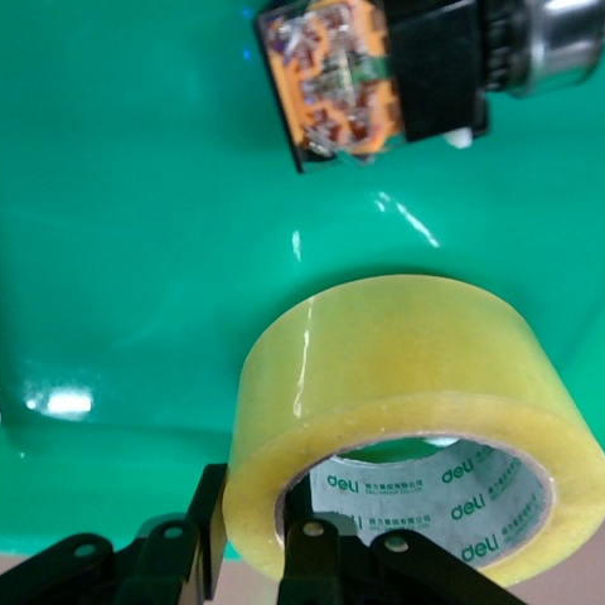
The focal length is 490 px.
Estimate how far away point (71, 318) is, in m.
0.16
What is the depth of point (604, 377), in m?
0.18
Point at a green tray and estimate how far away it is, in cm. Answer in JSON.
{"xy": [100, 219], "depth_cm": 13.9}
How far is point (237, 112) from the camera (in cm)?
12.3
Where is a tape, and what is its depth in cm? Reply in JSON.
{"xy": [405, 393], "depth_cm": 11.2}
